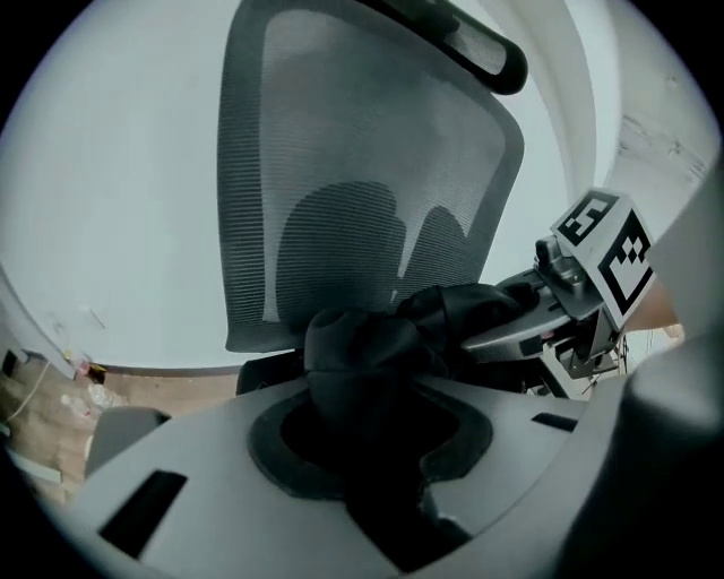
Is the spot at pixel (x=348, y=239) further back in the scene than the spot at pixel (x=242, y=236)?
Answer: Yes
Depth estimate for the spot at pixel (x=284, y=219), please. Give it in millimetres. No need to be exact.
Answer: The spot at pixel (x=284, y=219) sits about 162 mm away.
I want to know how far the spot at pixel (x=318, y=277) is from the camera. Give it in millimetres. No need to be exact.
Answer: Roughly 193 mm.
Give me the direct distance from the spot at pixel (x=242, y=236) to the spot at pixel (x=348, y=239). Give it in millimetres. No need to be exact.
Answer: That's roughly 114 mm.
